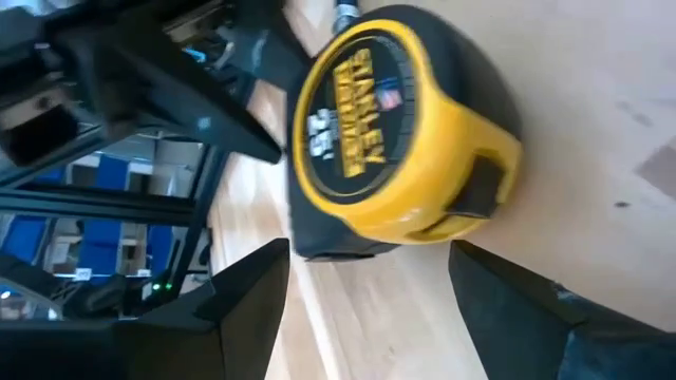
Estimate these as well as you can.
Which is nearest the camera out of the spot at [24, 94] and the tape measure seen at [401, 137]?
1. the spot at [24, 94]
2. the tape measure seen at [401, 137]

2. the tape measure seen at [401, 137]

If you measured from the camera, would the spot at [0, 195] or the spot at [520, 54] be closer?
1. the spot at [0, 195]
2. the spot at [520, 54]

2. the spot at [520, 54]

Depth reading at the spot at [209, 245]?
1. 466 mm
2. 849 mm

1. 466 mm

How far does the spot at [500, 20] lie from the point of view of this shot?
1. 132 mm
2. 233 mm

1. 132 mm

